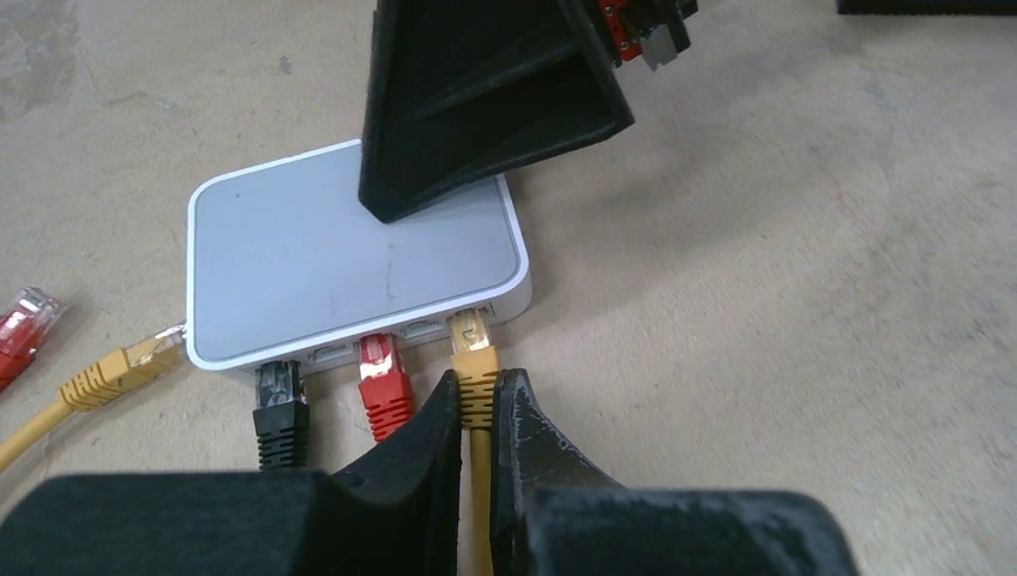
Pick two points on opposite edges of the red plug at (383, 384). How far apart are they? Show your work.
Real size ~ 1.4 cm
Edges: (361, 392), (408, 377)
Size in pixels = sqrt((408 - 361)**2 + (392 - 377)**2) = 49 px
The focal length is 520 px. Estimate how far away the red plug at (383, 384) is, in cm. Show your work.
Distance from the camera = focal length * real size / size in pixels = 520 * 1.4 / 49 = 14.9 cm
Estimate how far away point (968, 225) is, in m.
0.167
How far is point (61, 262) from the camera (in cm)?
19.1
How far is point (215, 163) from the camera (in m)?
0.202
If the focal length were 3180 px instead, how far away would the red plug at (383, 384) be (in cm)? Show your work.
Distance from the camera = focal length * real size / size in pixels = 3180 * 1.4 / 49 = 90.9 cm
